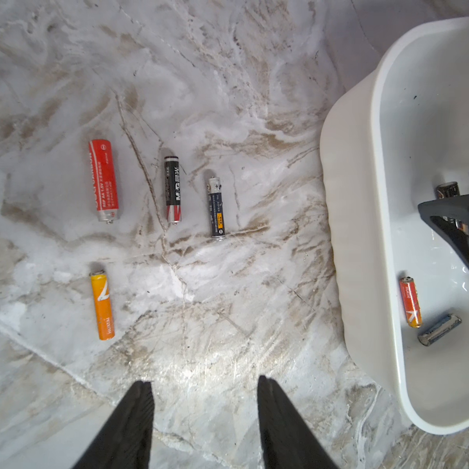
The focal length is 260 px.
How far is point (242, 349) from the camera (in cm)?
21.2
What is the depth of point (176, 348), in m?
0.199
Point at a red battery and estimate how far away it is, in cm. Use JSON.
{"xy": [102, 165], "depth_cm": 16.6}
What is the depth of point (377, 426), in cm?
25.1
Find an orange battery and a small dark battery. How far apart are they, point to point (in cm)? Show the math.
Orange battery: pixel (102, 306), depth: about 17.6 cm
Small dark battery: pixel (215, 184), depth: about 18.6 cm
Difference across the image: about 10.9 cm
Depth difference = 18.6 - 17.6 = 1.0 cm
Distance = sqrt(difference across the image^2 + depth difference^2) = sqrt(10.9^2 + 1.0^2) = 10.9 cm
